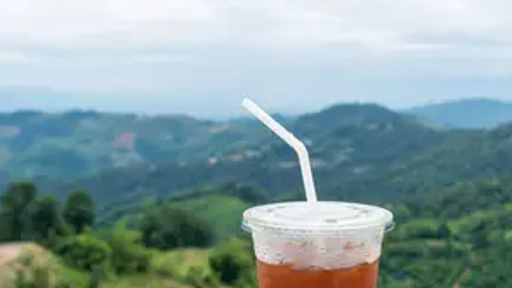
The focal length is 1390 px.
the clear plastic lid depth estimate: 90 cm
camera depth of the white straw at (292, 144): 93 cm
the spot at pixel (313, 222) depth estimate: 89 cm
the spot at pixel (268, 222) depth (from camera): 90 cm
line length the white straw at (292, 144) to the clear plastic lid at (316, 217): 6 cm
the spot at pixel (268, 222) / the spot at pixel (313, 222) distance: 3 cm
